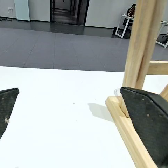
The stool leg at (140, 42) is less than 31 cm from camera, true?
Yep

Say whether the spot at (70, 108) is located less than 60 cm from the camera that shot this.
Yep

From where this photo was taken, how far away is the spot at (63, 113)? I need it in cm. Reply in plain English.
The spot at (63, 113) lies at roughly 24.4 cm from the camera.

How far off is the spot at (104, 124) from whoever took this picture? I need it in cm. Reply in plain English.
The spot at (104, 124) appears at a camera distance of 24.5 cm.

